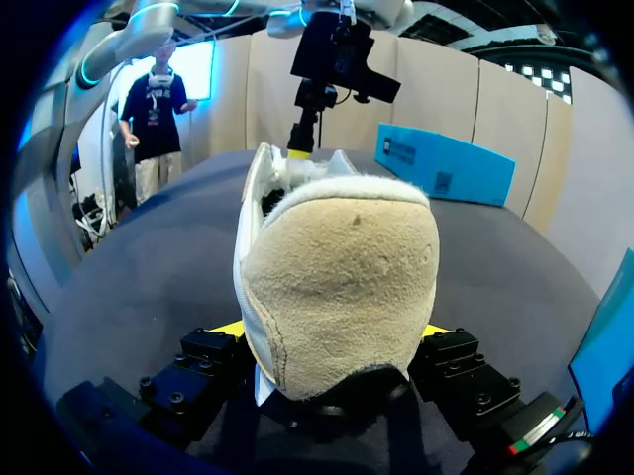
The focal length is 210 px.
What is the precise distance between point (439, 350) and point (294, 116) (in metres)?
1.782

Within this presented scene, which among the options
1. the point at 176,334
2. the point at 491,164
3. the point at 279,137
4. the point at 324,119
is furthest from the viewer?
the point at 279,137

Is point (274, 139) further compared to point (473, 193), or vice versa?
point (274, 139)

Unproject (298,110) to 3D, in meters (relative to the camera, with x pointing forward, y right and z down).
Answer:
(1.411, -0.259, -1.065)

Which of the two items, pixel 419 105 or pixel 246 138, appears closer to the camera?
pixel 419 105

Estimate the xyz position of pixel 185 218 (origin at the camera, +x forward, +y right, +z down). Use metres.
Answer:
(0.272, -0.231, -0.040)

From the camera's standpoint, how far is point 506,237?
0.291 m

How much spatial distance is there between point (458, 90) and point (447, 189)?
177.8 centimetres

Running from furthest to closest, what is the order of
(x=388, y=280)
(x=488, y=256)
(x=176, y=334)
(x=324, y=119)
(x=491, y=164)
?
(x=324, y=119) > (x=491, y=164) > (x=488, y=256) > (x=176, y=334) > (x=388, y=280)

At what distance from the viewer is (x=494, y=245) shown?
0.261m

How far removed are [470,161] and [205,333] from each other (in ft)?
1.687

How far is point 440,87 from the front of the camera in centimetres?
128.9

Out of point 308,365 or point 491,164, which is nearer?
point 308,365

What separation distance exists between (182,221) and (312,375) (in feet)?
1.030

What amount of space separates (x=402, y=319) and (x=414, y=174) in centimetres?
45.7

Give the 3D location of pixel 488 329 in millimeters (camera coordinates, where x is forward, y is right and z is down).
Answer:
(137, 143, 78)

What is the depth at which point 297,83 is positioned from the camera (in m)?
1.285

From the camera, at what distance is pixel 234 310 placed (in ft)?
0.488

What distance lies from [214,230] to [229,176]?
0.275 metres

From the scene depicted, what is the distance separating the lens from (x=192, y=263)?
0.618 ft

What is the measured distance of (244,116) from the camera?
1.542m

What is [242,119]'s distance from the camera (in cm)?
155.3

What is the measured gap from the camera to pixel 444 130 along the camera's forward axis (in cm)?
150.6
